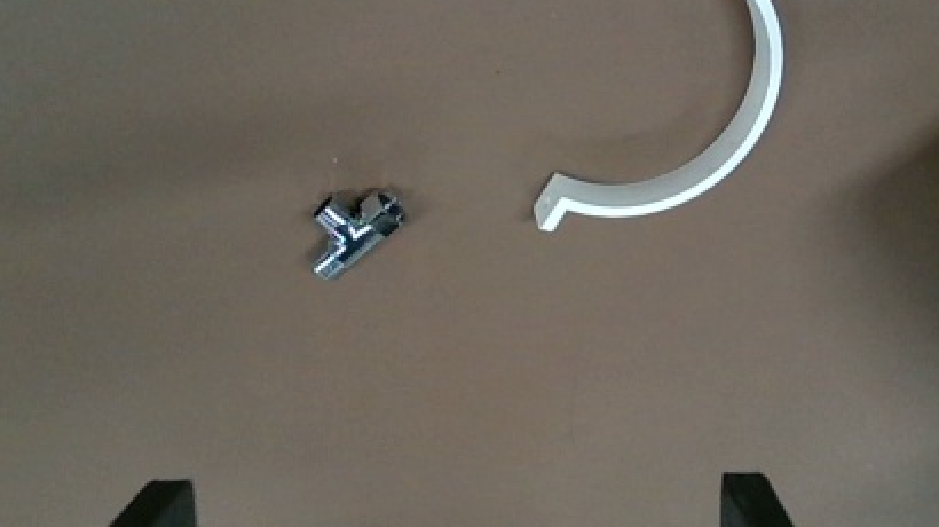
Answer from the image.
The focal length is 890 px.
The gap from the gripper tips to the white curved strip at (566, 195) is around 0.330 metres.
